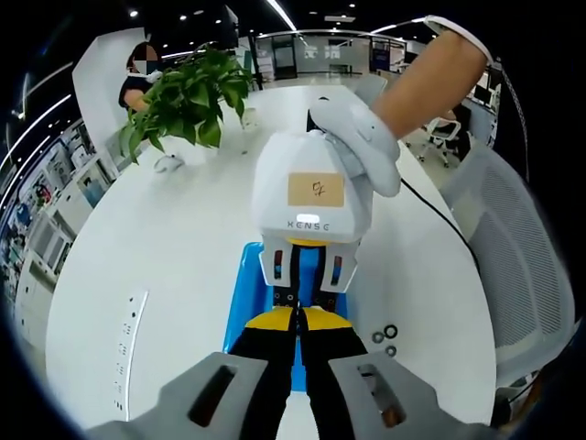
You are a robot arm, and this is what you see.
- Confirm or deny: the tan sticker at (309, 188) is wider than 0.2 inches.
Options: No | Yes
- Yes
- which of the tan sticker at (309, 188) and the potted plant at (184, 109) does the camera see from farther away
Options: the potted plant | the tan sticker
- the potted plant
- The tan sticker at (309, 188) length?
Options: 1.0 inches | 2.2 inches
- 1.0 inches
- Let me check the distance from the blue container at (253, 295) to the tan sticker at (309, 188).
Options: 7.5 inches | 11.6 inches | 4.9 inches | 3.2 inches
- 7.5 inches
